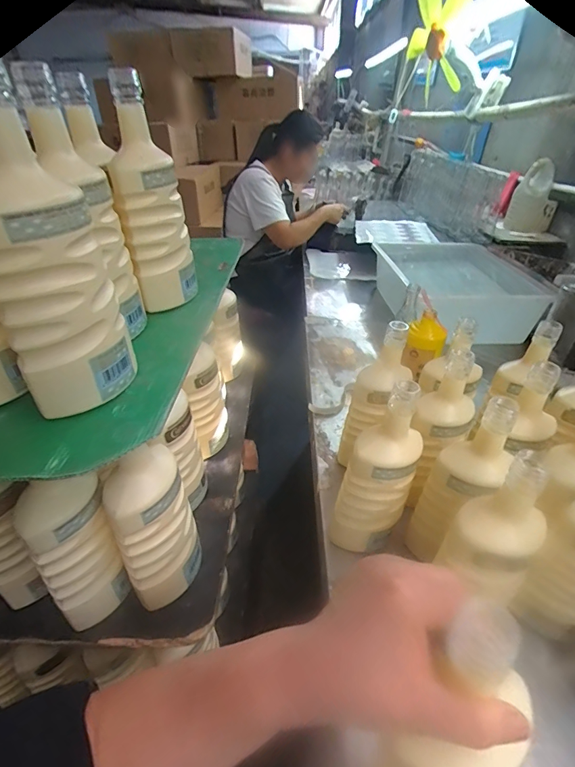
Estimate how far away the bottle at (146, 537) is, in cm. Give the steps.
Edges: (129, 452), (177, 599)
Real size ~ 17.0 cm
Size in pixels = sqrt((177 - 129)**2 + (599 - 452)**2) = 155 px
Focal length ~ 390 px
Depth = focal length * real size / size in pixels = 390 * 17.0 / 155 = 42.8 cm
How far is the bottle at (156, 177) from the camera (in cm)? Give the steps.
Edges: (118, 68), (169, 311)
Real size ~ 30.2 cm
Size in pixels = sqrt((169 - 118)**2 + (311 - 68)**2) = 248 px
Depth = focal length * real size / size in pixels = 390 * 30.2 / 248 = 47.5 cm
